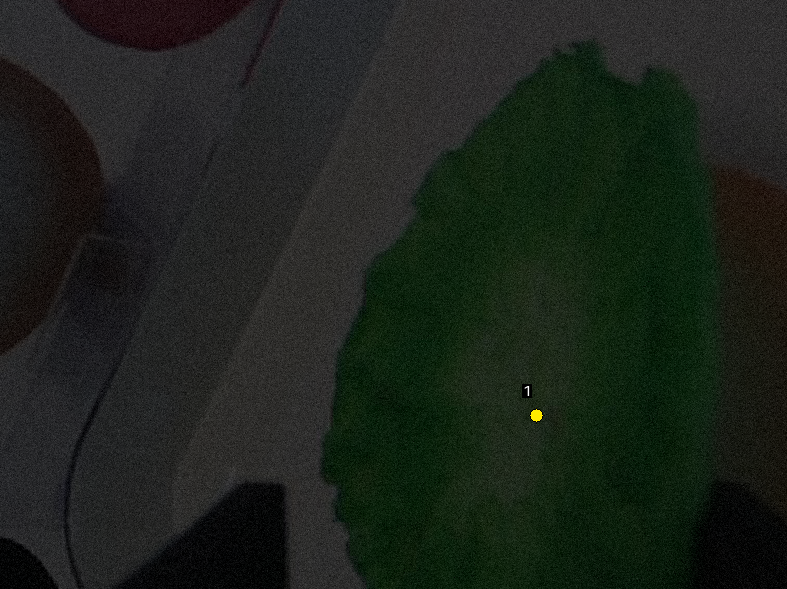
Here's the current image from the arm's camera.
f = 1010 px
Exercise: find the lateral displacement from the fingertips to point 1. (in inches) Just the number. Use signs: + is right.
0.3
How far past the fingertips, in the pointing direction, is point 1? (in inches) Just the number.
0.5
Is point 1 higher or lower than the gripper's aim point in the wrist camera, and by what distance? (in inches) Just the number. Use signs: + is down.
-0.4
